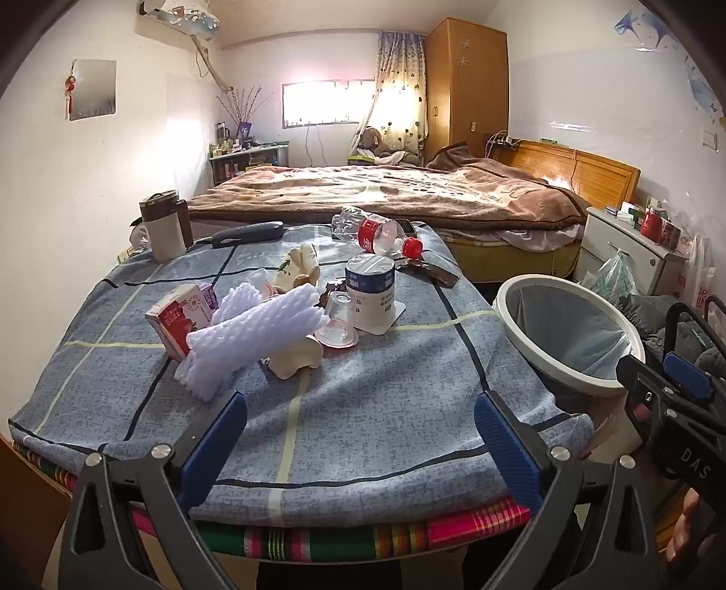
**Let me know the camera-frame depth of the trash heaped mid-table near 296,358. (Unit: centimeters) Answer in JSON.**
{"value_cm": 22.7}

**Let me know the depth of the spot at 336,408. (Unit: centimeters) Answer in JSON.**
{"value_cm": 19.9}

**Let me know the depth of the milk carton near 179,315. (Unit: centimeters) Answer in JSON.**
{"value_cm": 20.6}

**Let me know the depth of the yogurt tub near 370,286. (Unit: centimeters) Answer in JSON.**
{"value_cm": 26.2}

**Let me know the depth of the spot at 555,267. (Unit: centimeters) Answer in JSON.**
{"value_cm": 88.6}

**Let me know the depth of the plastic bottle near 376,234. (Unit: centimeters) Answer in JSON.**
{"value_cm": 40.0}

